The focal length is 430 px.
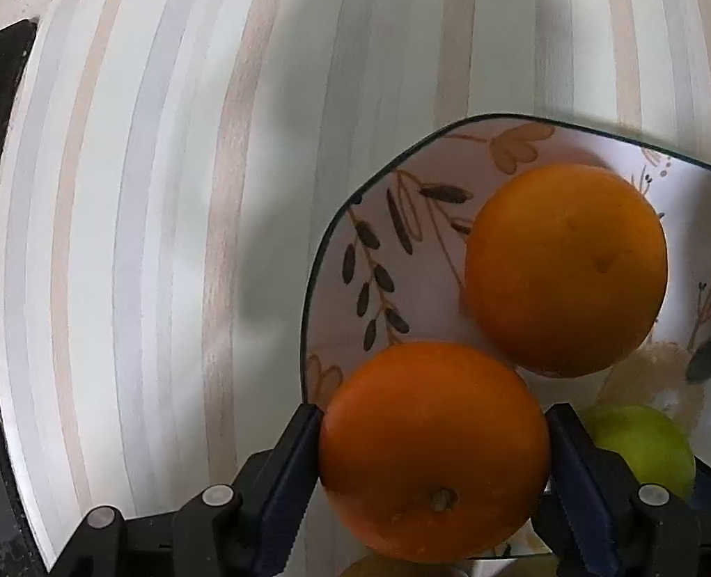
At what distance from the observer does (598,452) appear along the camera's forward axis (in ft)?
0.257

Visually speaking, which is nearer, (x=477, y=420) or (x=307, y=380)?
(x=477, y=420)

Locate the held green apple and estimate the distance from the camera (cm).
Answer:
(641,448), 10.0 cm

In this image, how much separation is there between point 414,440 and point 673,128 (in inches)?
6.97

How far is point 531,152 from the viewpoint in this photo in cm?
12.8

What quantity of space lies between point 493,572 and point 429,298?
135 mm

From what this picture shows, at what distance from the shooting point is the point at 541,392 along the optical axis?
0.484 feet

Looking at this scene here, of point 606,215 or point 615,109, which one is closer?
point 606,215

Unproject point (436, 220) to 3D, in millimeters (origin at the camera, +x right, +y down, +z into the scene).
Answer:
(27, -23, 140)

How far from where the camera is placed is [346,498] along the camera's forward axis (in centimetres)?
9.7

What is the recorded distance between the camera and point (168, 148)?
15.5cm

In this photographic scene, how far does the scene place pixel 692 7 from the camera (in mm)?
138

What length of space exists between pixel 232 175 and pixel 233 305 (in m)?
0.049

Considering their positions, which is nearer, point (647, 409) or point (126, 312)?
point (647, 409)

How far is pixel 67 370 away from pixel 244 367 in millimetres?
93

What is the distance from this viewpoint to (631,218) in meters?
0.094

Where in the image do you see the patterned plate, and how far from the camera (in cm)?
[358,242], 13.1 cm

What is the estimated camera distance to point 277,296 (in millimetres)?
157

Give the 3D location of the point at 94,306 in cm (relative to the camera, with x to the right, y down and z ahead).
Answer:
(-11.4, 0.7, 16.1)
